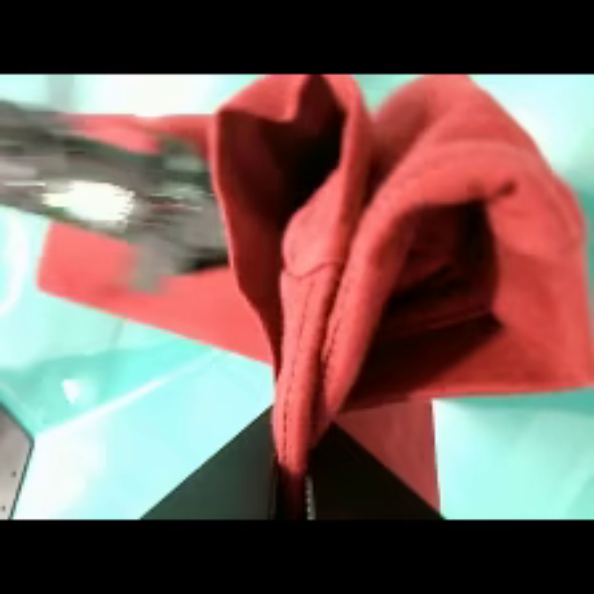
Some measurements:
Find out if the spot at pixel [104, 404] is farther than 10 inches from the camera
Answer:
Yes.
Distance between the spot at pixel [35, 415] and the spot at pixel [118, 422] please
I need it in inches.
Answer:
Approx. 5.7 inches.
Does the spot at pixel [70, 104] sit beyond the 40 inches mark from the camera?
Answer:
No.
Depth estimate for the spot at pixel [54, 428], please. I need it in inches.
Answer:
Approx. 26.3 inches.
how far away is the spot at pixel [118, 422] from the camera in this shot
I need it in inches.
Answer:
Approx. 23.6 inches.
Tell me how far into the scene the spot at pixel [144, 107] sits, measured from the camera. I need it in inches.
Answer:
Approx. 20.7 inches.
Camera-to-spot at pixel [35, 415] range, in inches?
Answer:
Approx. 27.1 inches.
